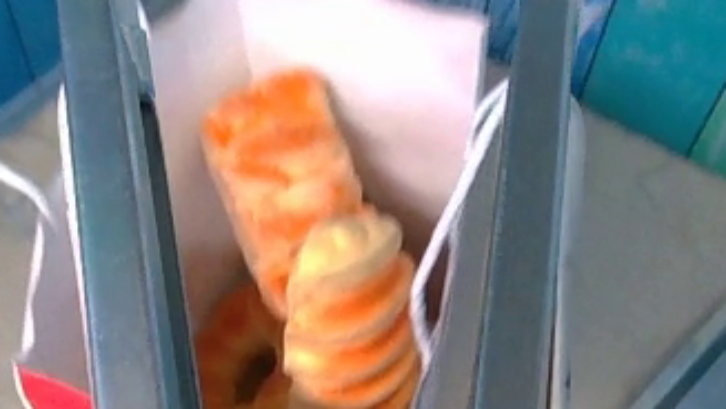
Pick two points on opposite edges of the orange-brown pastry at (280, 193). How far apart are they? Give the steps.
True size ≈ 5.7 cm
Edges: (229, 214), (351, 166)
Apparent size = √((351 - 229)² + (214 - 166)²) = 131 px
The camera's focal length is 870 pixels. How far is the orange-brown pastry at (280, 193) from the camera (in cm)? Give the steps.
Depth = focal length × true size / apparent size = 870 × 5.7 / 131 = 37.9 cm
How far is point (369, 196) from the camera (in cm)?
44.0
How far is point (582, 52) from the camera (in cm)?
66.7
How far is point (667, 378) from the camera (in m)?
0.544
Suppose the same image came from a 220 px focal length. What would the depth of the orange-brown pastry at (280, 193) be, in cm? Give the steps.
Depth = focal length × true size / apparent size = 220 × 5.7 / 131 = 9.6 cm
